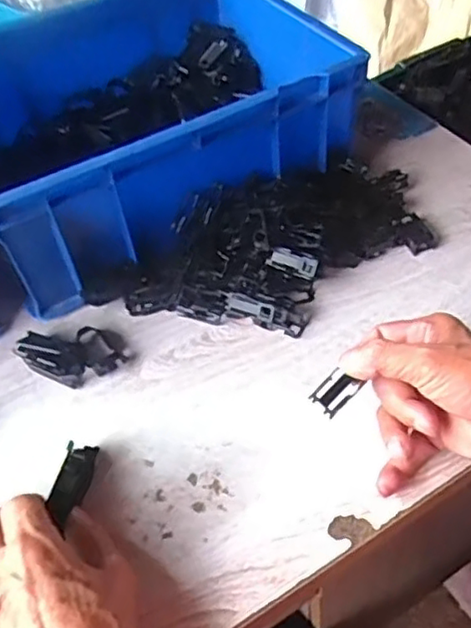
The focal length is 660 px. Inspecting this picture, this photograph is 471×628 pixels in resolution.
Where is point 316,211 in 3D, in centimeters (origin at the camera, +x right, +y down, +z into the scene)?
(6.9, -8.5, 54.5)

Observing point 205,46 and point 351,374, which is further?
point 205,46

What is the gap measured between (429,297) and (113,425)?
265mm

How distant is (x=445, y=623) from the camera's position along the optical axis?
1.064 metres

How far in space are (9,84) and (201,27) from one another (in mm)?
210

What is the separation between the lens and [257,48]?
684 mm

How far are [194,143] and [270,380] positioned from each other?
0.190m

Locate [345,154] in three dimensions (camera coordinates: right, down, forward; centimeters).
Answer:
(10.1, -14.6, 59.3)

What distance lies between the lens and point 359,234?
1.833 ft

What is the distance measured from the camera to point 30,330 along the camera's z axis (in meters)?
0.538

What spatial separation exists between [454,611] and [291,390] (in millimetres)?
807

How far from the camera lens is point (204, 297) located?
53.9 centimetres

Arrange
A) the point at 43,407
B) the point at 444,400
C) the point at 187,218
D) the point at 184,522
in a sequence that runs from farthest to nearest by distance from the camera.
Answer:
the point at 187,218
the point at 43,407
the point at 184,522
the point at 444,400

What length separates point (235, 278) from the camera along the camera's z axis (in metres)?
0.530

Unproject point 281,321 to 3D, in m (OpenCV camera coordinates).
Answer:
(0.036, 0.006, 0.510)

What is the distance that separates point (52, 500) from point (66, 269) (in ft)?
0.613

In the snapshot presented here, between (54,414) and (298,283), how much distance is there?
21.2 cm

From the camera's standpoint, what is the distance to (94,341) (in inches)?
20.50

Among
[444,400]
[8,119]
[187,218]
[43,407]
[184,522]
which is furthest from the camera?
[8,119]

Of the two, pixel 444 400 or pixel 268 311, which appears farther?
pixel 268 311

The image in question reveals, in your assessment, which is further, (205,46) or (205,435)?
(205,46)

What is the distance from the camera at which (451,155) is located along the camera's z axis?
642 mm

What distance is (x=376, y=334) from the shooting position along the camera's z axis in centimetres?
42.9
